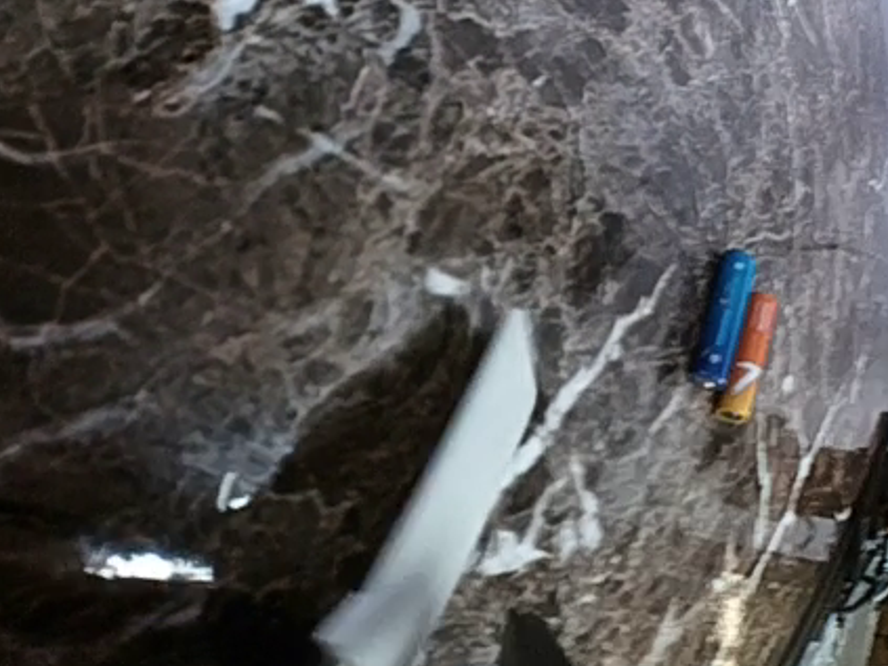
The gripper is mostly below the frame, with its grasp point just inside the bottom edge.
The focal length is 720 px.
> Can you confirm the jaws are lined up with the blue battery to within 0.04 m? Answer yes or no.
No
> How far must the jaws travel forward to reach the level of the blue battery?
0.110 m
